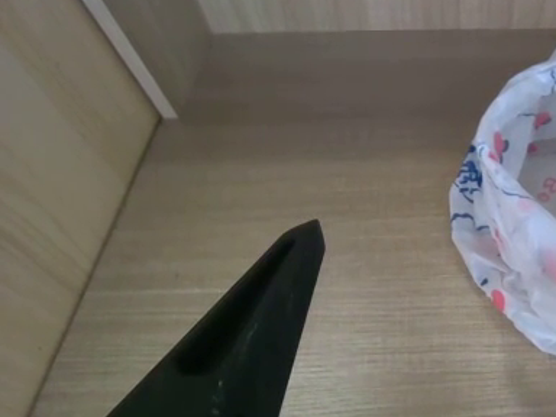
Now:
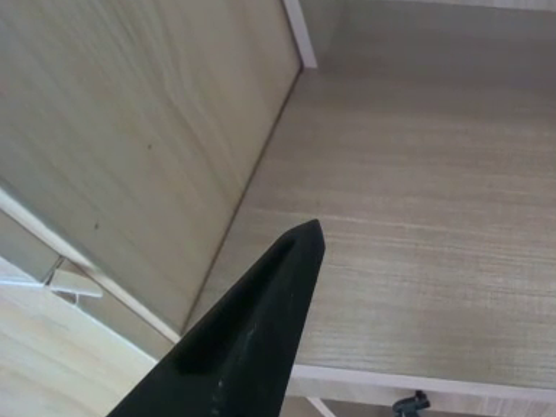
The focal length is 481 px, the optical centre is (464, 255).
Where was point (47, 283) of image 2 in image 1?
out of view
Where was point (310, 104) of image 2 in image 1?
[169, 161]
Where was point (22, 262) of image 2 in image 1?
out of view
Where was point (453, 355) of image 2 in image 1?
out of view
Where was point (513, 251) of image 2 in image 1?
[392, 304]
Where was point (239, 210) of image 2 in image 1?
[85, 296]
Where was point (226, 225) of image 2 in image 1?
[67, 316]
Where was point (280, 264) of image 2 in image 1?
on the gripper
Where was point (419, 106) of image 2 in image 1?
[291, 150]
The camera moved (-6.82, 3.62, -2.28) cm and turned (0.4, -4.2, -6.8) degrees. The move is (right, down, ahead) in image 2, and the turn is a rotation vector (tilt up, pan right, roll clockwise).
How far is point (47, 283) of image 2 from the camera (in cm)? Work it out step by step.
In image 1: out of view, so can't triangulate
Depth: about 23.2 cm
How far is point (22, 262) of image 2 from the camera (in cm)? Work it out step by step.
In image 1: out of view, so can't triangulate
Depth: about 21.8 cm
